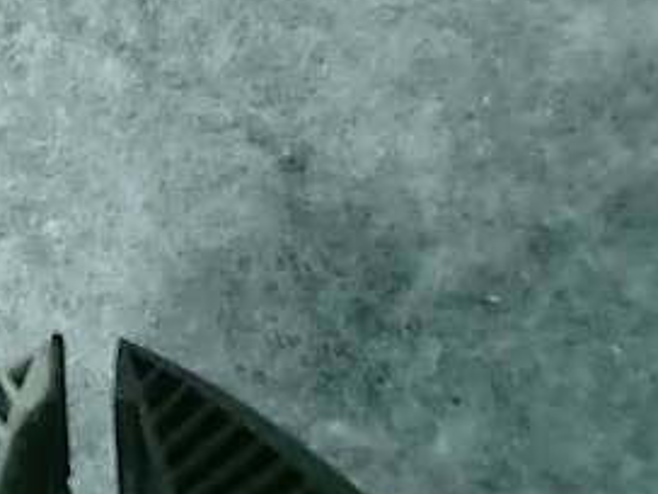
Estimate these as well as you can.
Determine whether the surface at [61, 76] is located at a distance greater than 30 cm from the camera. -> no
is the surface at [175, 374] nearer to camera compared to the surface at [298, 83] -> yes
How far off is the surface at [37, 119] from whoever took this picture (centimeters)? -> The camera is 14.3 cm from the surface at [37, 119].
